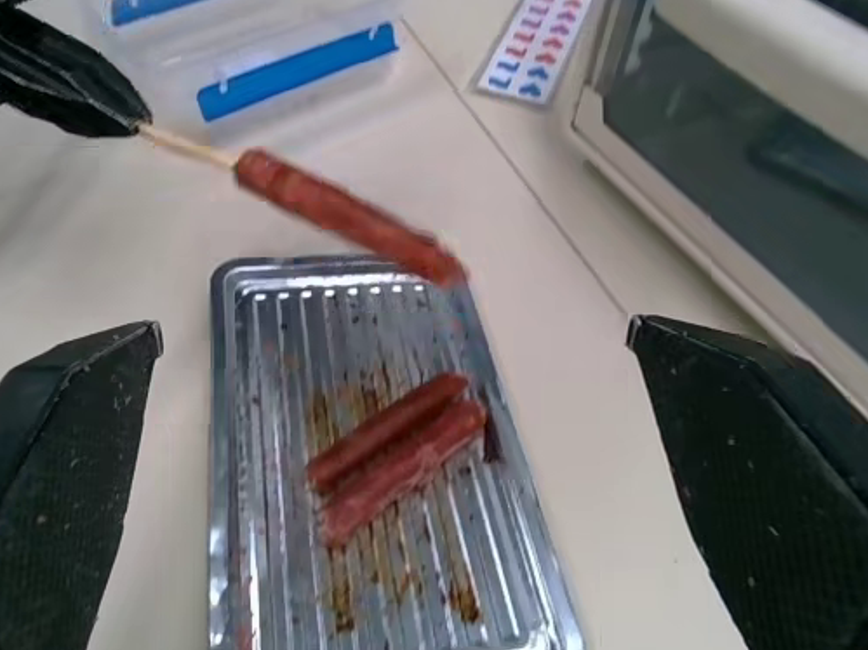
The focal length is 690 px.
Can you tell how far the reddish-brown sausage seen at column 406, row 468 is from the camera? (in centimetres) 29 cm
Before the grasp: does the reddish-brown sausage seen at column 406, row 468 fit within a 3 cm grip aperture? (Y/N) Y
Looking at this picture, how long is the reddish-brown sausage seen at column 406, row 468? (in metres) 0.09 m
